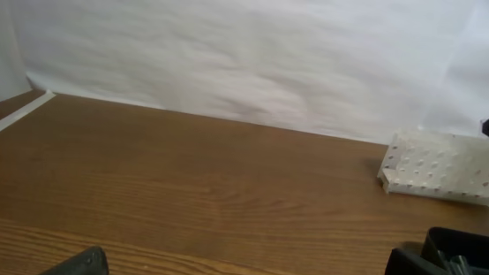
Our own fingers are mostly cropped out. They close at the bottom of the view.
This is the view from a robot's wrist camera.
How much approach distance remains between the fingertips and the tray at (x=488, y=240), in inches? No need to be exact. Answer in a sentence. The fingertips would draw even with the tray at (x=488, y=240) after a forward move of 8in.
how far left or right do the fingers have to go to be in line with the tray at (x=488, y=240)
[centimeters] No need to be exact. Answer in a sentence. To line the gripper up with the tray at (x=488, y=240), it needs to move 26cm to the right.
